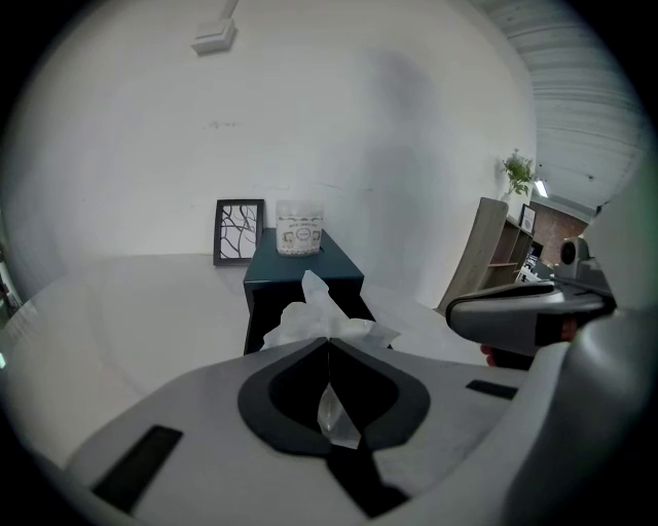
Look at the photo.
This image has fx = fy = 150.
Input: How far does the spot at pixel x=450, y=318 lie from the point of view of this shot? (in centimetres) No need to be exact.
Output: approximately 9 centimetres
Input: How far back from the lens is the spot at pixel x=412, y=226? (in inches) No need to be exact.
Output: approximately 18 inches
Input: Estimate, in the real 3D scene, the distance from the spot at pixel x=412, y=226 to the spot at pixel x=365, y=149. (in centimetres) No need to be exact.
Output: approximately 28 centimetres
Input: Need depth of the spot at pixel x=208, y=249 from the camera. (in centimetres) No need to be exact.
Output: approximately 34 centimetres
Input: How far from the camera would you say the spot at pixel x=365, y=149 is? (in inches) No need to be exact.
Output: approximately 13 inches
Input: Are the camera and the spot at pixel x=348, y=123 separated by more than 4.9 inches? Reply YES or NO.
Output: YES
